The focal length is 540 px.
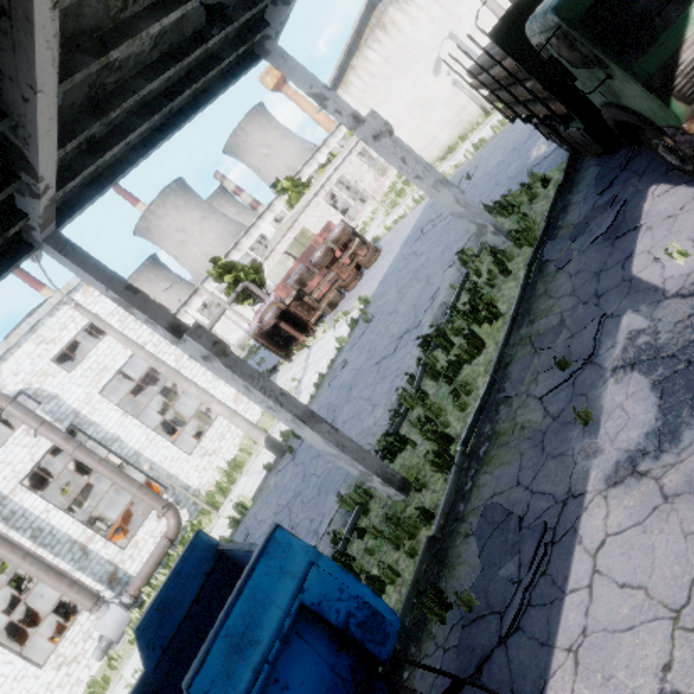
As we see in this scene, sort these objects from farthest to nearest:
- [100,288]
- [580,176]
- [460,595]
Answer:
1. [580,176]
2. [100,288]
3. [460,595]

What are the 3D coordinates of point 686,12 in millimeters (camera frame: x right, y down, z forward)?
(4106, -4037, 5885)

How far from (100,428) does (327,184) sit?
27.0 m

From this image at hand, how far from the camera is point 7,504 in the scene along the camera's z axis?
23.1m

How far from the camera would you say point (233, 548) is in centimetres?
601

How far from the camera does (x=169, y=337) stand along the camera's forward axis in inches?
371

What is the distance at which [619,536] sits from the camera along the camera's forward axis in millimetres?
5801

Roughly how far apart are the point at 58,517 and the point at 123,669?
7.23m

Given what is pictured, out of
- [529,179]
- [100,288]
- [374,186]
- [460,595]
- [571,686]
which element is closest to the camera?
[571,686]

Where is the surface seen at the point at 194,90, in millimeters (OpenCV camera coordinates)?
(-3271, -5555, 11024)

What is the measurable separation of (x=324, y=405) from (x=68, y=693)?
1488cm

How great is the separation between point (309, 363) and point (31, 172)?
784 inches

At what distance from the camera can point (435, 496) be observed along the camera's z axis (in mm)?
9350

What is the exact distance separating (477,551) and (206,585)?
3.50 meters

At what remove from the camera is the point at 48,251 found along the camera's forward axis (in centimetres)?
895

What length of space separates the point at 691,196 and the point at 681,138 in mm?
1432

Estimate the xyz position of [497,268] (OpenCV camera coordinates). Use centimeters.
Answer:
(376, -201, 1313)

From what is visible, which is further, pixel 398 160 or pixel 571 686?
pixel 398 160

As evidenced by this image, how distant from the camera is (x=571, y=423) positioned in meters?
7.44

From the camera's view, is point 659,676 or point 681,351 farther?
point 681,351

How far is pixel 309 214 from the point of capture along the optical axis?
145 feet

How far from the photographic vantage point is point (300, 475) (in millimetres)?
16407

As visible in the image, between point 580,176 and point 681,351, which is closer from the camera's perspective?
point 681,351
